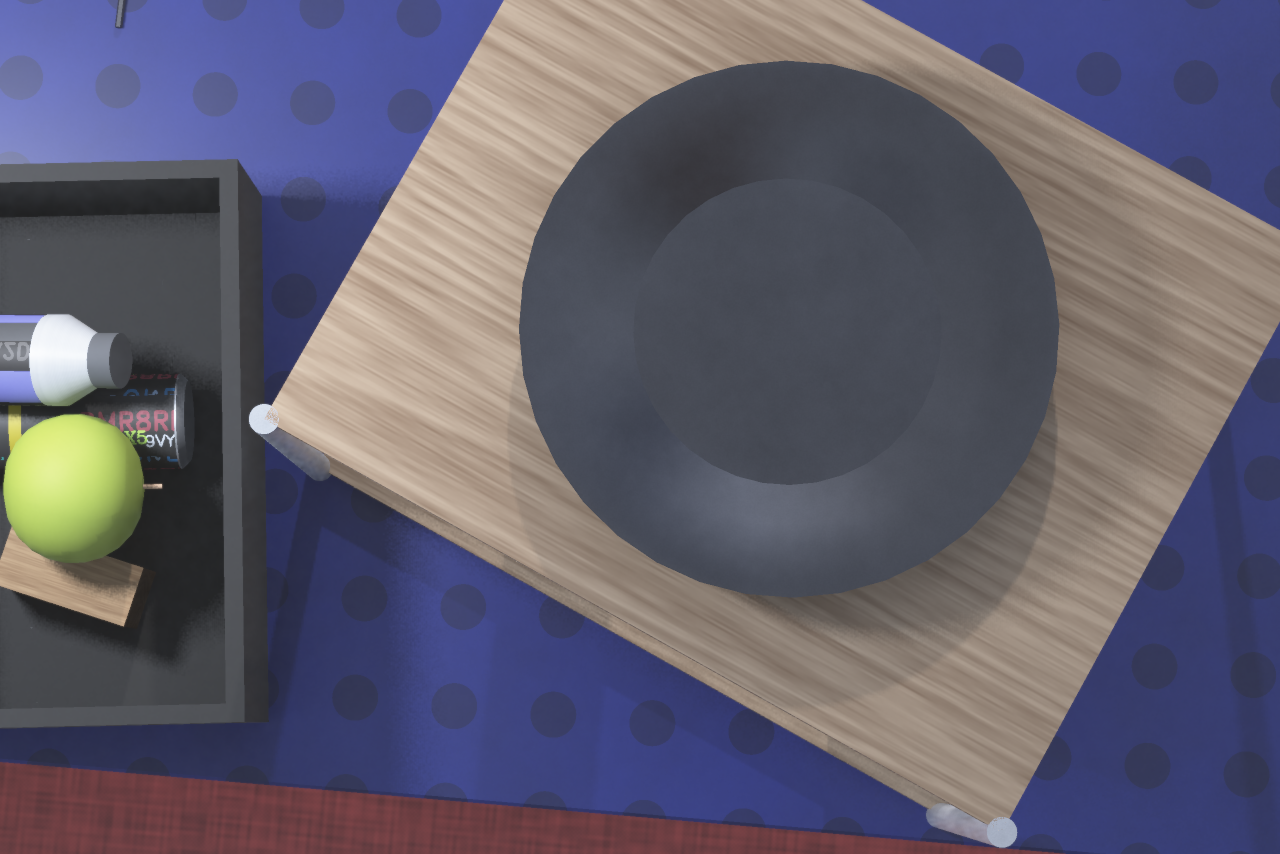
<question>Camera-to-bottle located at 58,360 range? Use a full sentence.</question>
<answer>Seen from the camera, the bottle located at 58,360 lies at a depth of 1.73 m.</answer>
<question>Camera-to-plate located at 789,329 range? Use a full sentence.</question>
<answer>From where the picture was taken, the plate located at 789,329 is about 1.55 m away.</answer>
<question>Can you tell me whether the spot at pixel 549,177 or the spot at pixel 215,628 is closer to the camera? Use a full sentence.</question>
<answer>Of the spot at pixel 549,177 and the spot at pixel 215,628, the lower depth value goes to the spot at pixel 549,177.</answer>
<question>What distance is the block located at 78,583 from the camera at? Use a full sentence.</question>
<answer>In this image, the depth of the block located at 78,583 is roughly 1.78 m.</answer>
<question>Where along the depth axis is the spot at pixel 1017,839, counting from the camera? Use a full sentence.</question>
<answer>The distance between the camera and the spot at pixel 1017,839 comes out to 1.82 m.</answer>
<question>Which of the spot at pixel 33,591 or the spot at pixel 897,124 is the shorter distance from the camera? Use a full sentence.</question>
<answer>Comparing how far the spot at pixel 33,591 and the spot at pixel 897,124 are from the camera, the nearer is the spot at pixel 897,124.</answer>
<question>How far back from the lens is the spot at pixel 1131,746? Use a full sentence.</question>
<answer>The spot at pixel 1131,746 sits 1.83 m from the camera.</answer>
